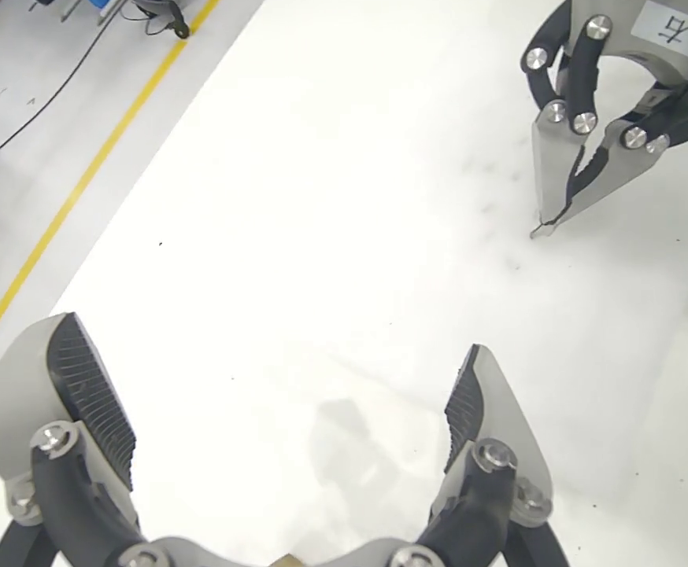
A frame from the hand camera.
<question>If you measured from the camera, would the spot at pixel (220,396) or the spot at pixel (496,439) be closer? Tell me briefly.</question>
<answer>It's the spot at pixel (496,439).</answer>
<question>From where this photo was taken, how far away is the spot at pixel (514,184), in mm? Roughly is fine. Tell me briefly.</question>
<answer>It's roughly 274 millimetres from the lens.</answer>
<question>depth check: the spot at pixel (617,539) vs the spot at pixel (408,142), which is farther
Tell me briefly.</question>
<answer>The farther one is the spot at pixel (408,142).</answer>
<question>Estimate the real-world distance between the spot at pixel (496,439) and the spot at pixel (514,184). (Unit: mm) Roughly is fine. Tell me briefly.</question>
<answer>Straight line: 224 millimetres.</answer>
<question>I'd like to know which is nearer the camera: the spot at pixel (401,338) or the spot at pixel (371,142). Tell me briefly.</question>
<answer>The nearer one is the spot at pixel (401,338).</answer>
